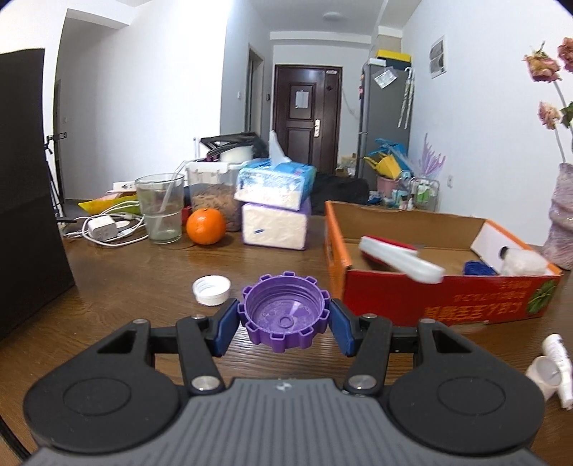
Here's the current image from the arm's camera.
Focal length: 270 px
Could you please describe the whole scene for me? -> A black gripper reaches over a brown wooden table, with a purple notched cap between its fingertips. The table also holds an open box with assorted items inside, some smaller boxes, a clear cup and other small objects. Behind it are white walls, a door and some clutter.
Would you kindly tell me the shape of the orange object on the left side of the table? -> It is round, like a ball.
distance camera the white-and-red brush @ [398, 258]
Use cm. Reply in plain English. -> Close to 23.7 centimeters.
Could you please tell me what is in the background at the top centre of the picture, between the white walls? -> It is a dark brown door.
